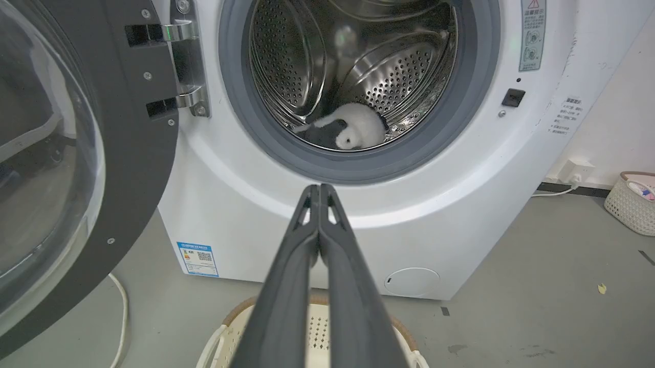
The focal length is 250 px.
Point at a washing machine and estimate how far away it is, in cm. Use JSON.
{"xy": [162, 90], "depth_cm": 27.1}
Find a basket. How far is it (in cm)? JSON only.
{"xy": [219, 349], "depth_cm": 35.2}
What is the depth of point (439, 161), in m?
0.373
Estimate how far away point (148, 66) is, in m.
0.249
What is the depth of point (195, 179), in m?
0.392
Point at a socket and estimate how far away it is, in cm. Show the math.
Pixel: (576, 166)
Endpoints: (568, 183), (584, 159)
Apparent size = √((584 − 568)² + (183 − 159)²) = 29 px
Real size ≈ 11.0 cm
Depth = focal length × real size / apparent size = 250 × 11.0 / 29 = 94.8 cm
